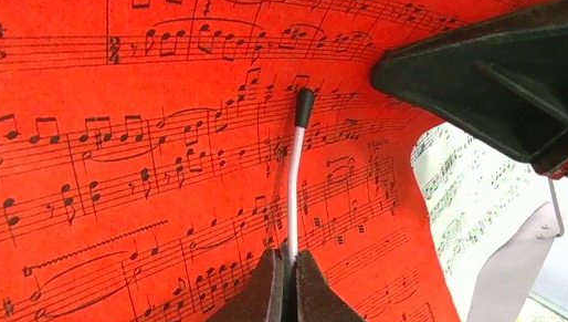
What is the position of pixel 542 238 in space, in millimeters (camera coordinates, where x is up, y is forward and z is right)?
(-55, 326, 183)

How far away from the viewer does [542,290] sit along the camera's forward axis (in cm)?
92.6

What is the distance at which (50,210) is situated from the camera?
12.2 centimetres

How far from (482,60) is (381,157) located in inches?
2.59

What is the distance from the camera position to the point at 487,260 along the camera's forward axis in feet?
1.030

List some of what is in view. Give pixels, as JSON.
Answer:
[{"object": "thin white wire", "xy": [292, 188]}]

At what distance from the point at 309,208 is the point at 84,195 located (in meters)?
0.086

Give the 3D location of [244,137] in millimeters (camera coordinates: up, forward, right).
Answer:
(7, 160, -13)

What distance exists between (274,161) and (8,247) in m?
0.087

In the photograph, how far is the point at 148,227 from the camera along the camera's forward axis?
0.140m

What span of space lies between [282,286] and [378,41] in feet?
0.305

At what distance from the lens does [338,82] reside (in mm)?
173

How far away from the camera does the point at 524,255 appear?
1.054 ft

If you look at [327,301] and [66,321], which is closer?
[327,301]

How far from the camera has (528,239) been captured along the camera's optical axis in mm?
329

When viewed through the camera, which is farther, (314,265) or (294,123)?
(294,123)

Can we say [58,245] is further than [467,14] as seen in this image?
No

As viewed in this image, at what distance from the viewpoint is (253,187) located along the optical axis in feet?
0.543
